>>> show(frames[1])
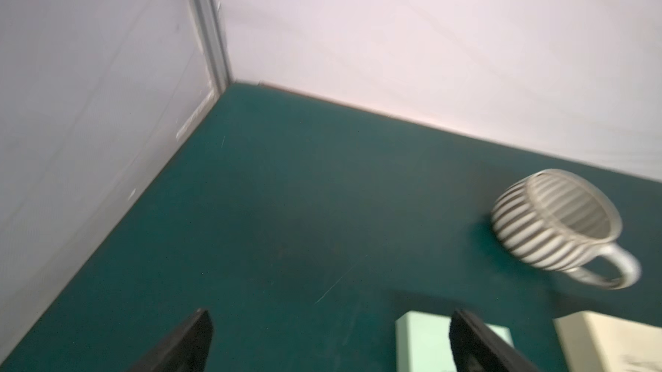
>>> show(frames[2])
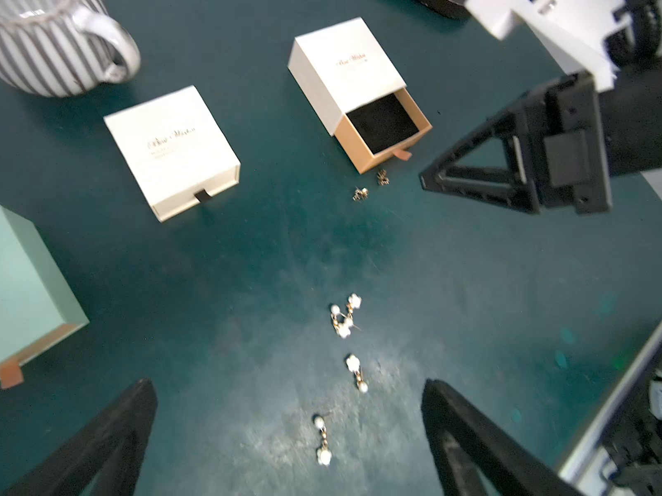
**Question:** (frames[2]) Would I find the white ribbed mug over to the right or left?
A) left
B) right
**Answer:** A

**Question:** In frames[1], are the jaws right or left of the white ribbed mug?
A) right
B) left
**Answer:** B

